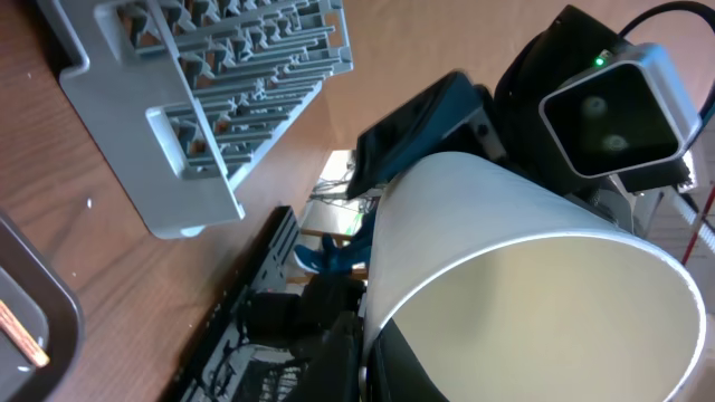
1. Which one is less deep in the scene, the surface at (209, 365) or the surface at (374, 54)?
The surface at (209, 365)
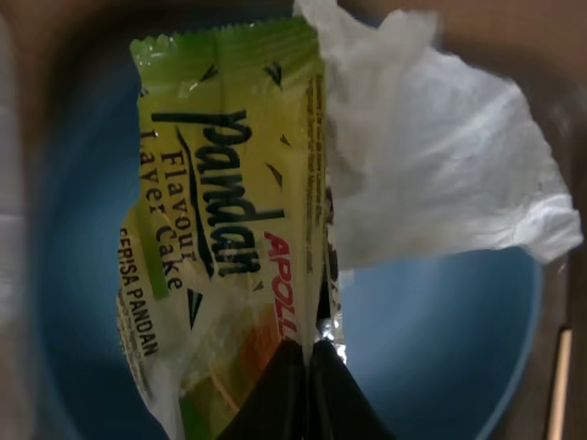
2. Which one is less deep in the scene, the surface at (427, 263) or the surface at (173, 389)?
The surface at (173, 389)
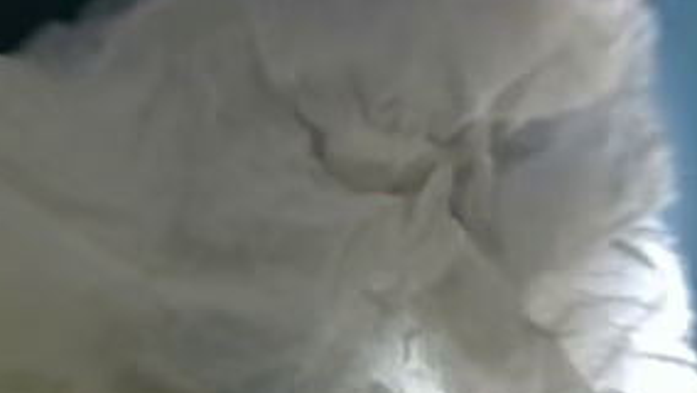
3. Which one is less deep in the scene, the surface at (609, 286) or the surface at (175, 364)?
The surface at (175, 364)
